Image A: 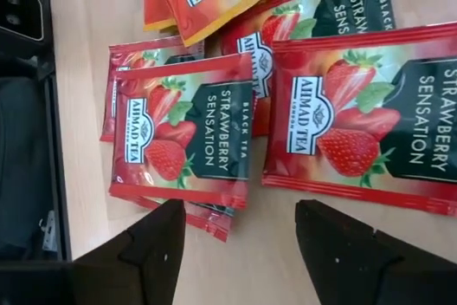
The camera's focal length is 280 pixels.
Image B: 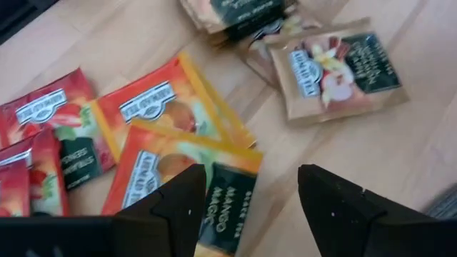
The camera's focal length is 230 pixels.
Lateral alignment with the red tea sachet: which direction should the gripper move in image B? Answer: left
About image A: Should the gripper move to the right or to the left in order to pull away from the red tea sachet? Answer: left
